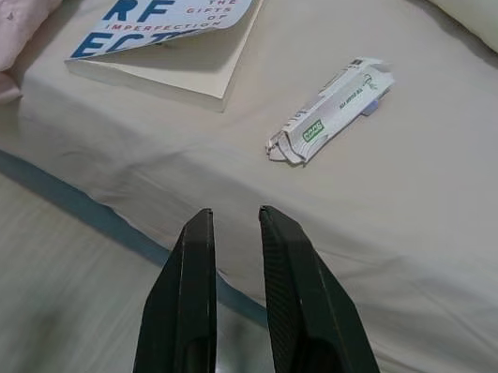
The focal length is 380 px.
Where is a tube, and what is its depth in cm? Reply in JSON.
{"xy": [329, 111], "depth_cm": 29.6}
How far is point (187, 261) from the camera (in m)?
0.08
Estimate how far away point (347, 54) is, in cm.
34.8
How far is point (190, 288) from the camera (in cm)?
7.4
